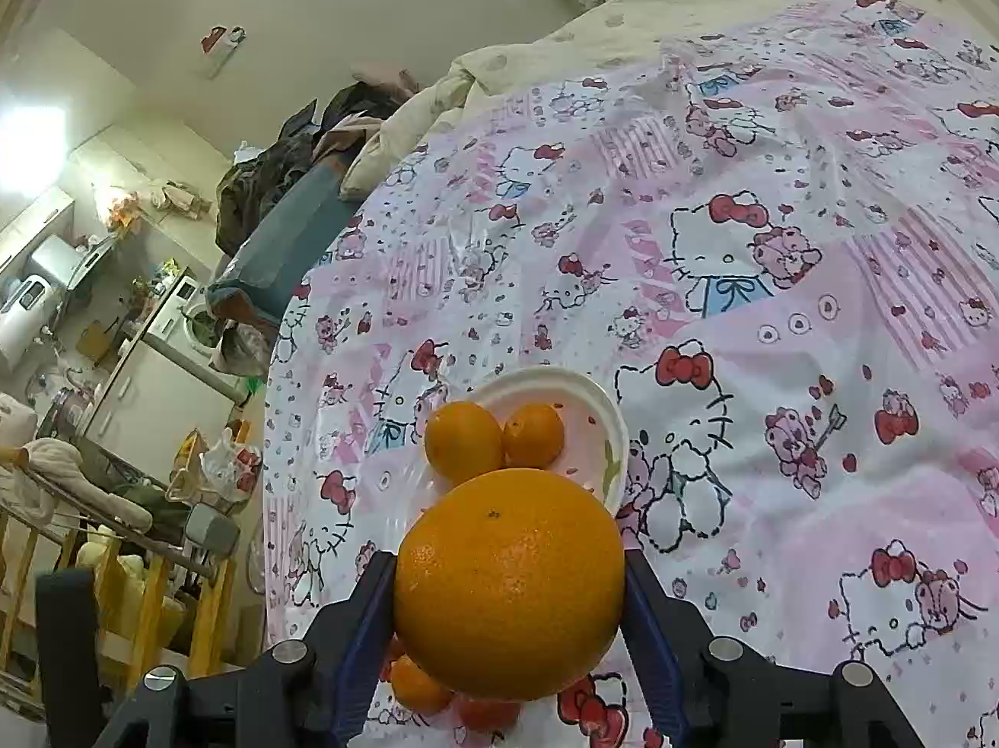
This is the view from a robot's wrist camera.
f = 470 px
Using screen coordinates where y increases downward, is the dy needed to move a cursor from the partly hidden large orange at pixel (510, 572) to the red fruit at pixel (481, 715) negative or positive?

positive

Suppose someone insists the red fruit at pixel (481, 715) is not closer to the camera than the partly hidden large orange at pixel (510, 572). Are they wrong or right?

right

